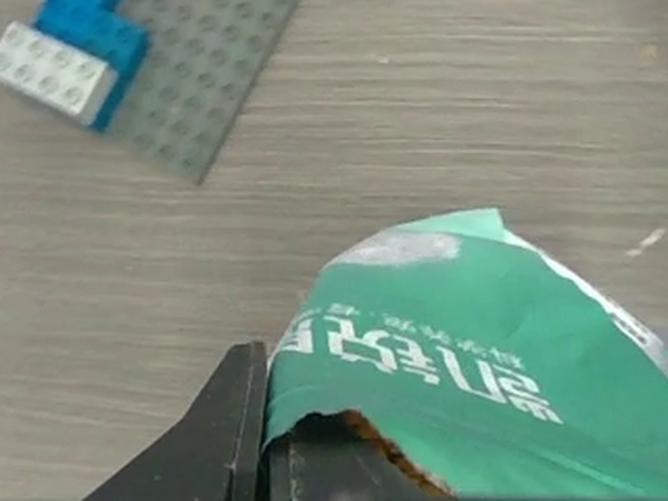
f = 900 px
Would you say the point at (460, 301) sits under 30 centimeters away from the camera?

yes

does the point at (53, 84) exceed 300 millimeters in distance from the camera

yes

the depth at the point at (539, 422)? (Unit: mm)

About 123 millimeters from the camera.

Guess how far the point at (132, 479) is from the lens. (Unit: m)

Around 0.090 meters.

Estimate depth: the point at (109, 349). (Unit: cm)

It's roughly 50.3 centimeters from the lens.

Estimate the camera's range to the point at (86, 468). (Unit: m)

0.491 meters.

